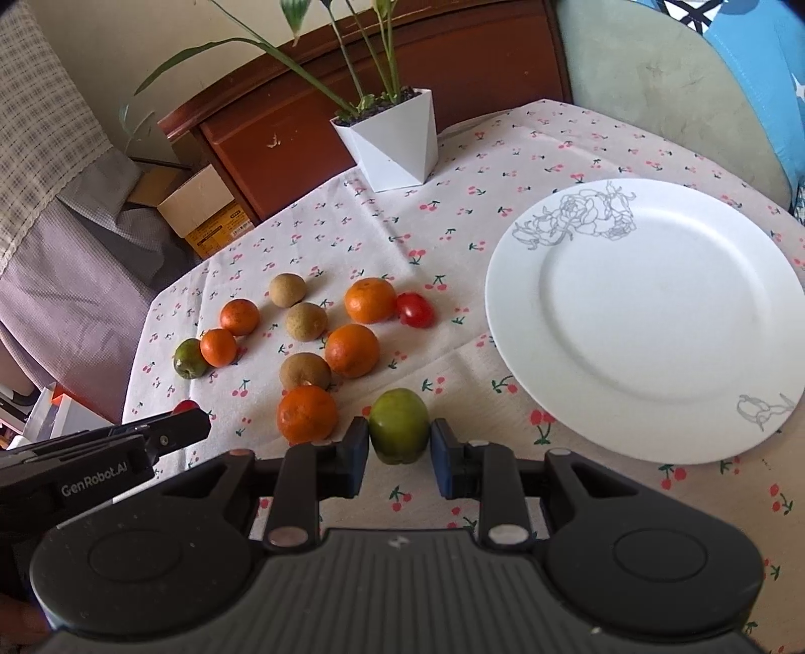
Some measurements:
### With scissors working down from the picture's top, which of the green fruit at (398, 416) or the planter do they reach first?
the planter

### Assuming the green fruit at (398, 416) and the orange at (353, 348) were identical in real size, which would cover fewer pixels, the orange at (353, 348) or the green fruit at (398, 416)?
the orange

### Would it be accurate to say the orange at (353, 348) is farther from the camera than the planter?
no

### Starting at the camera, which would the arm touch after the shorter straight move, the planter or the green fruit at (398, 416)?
the green fruit

